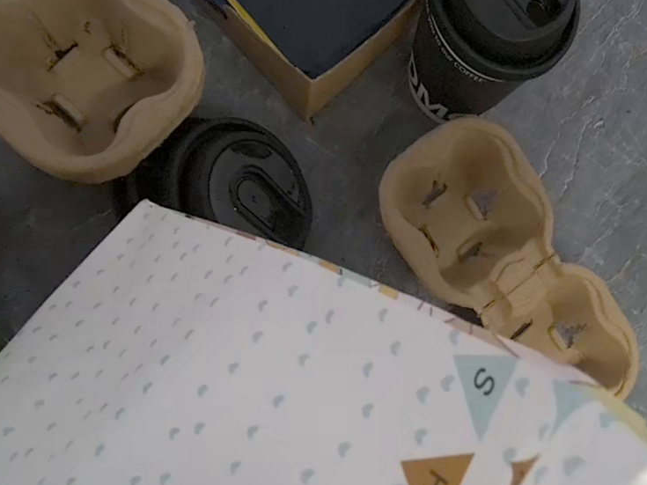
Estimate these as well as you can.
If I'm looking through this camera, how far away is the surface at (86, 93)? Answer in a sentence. The distance from the camera to the surface at (86, 93) is 39.2 centimeters.
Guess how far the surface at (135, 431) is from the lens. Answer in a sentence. In this image, the depth of the surface at (135, 431) is roughly 18.6 centimeters.
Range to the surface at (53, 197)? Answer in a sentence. By my estimate, the surface at (53, 197) is 39.7 centimeters from the camera.
